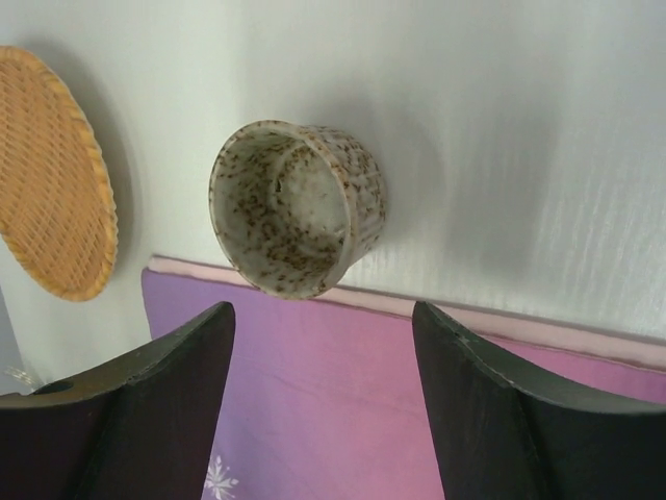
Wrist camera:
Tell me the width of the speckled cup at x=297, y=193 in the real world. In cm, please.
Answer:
It measures about 7.3 centimeters.
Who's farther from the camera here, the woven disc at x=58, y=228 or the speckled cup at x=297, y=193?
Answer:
I'd go with the woven disc.
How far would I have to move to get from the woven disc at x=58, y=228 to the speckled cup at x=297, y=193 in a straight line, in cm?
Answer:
I'd say 22.1 centimeters.
